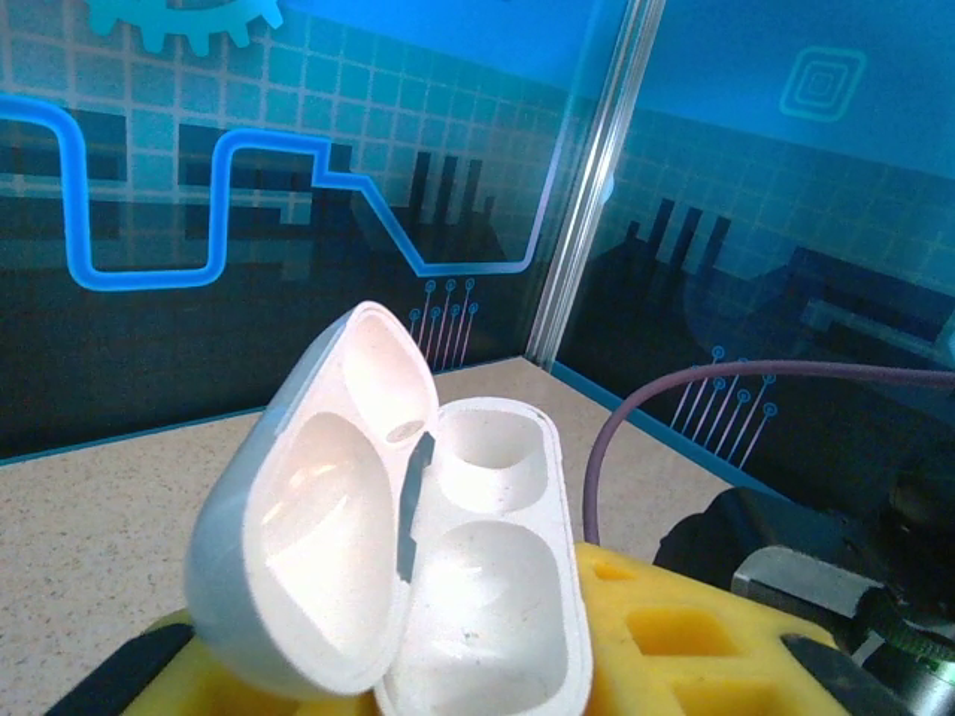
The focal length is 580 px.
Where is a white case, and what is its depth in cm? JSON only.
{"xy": [382, 543], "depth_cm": 6.7}
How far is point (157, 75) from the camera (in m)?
0.470
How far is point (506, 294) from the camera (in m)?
0.895
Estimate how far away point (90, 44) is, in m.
0.432
